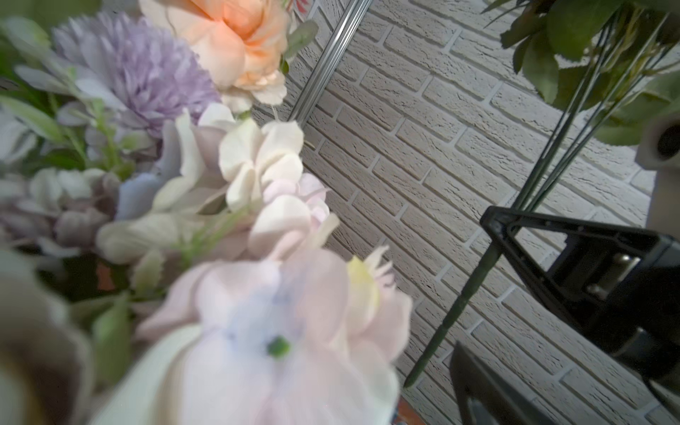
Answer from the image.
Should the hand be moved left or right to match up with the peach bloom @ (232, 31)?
Left
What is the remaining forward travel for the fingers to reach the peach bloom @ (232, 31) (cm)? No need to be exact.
8 centimeters
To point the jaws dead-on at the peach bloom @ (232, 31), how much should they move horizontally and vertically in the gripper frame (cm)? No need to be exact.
5 centimeters left, then 11 centimeters up
